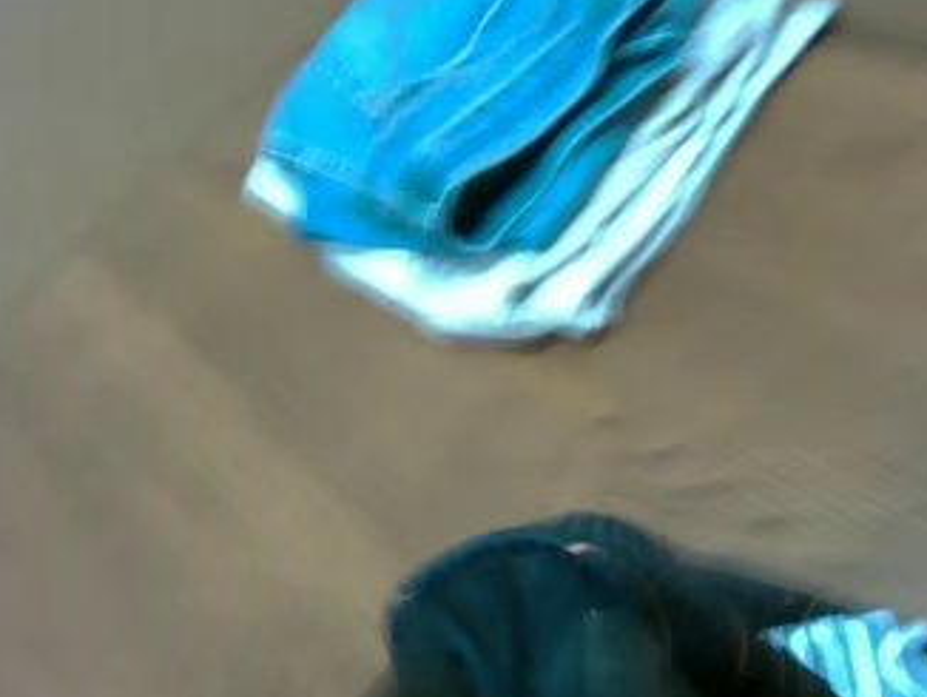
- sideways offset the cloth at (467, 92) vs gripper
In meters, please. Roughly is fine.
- 0.03 m left
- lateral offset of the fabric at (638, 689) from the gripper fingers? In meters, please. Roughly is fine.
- 0.01 m right
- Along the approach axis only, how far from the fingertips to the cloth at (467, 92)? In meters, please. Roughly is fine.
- 0.42 m
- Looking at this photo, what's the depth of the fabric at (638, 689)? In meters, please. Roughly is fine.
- 0.07 m
